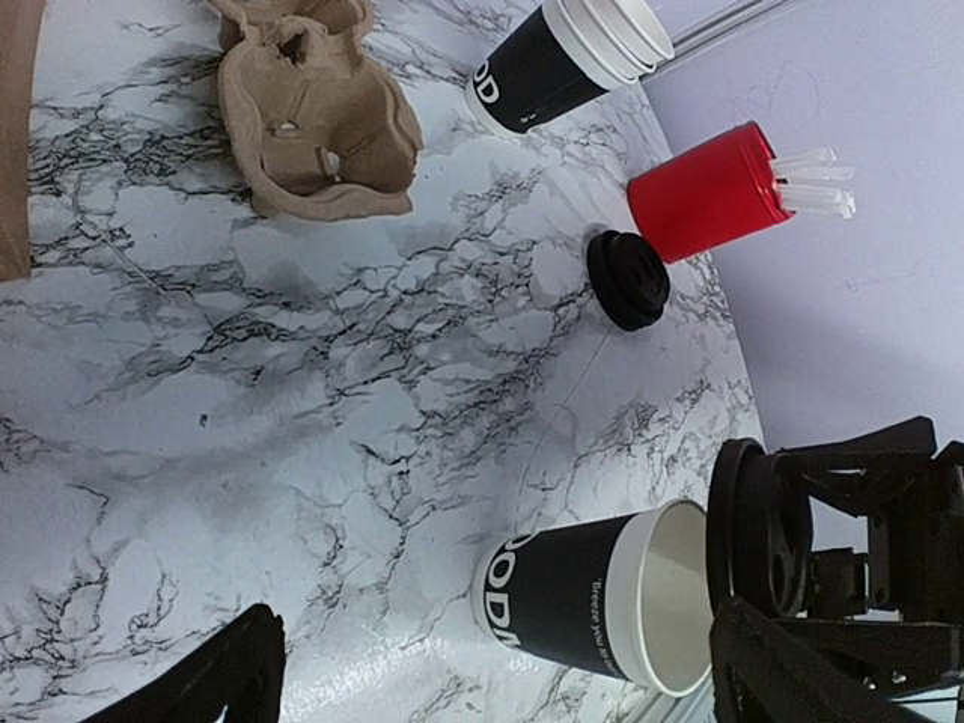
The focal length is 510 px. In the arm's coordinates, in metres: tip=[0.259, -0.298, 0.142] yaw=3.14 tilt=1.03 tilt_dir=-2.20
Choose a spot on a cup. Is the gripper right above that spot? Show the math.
Cup: at (604, 595)
Where the gripper would land: (272, 580)
Offset right in the picture ≈ 0.094 m
Offset up in the picture ≈ -0.004 m
Picture right, in the arm's axes = (cos(yaw), sin(yaw)) = (cos(3.14), sin(3.14)) = (-1.000, 0.002)
Picture up, in the arm's axes = (-sin(yaw), cos(yaw)) = (-0.002, -1.000)
Move = offset right × picture right + offset up × picture up = 0.094 × (-1.000, 0.002) + (-0.004) × (-0.002, -1.000) = (-0.094, 0.004) m
Goal = tip + move = (0.259, -0.298) + (-0.094, 0.004) = (0.165, -0.294) m
Distance to move = √((-0.094)² + 0.004²) = 0.094 m
Lined up (within 0.02 m)? 0.094 ≥ 0.02, so no
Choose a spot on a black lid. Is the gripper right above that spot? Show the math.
Black lid: at (627, 270)
Where the gripper would land: (272, 580)
Offset right in the picture ≈ 0.250 m
Offset up in the picture ≈ 0.226 m
Picture right, in the arm's axes = (cos(yaw), sin(yaw)) = (cos(3.14), sin(3.14)) = (-1.000, 0.002)
Picture up, in the arm's axes = (-sin(yaw), cos(yaw)) = (-0.002, -1.000)
Move = offset right × picture right + offset up × picture up = 0.250 × (-1.000, 0.002) + 0.226 × (-0.002, -1.000) = (-0.250, -0.226) m
Goal = tip + move = (0.259, -0.298) + (-0.250, -0.226) = (0.009, -0.524) m
Distance to move = √((-0.250)² + (-0.226)²) = 0.337 m
Lined up (within 0.02 m)? 0.337 ≥ 0.02, so no
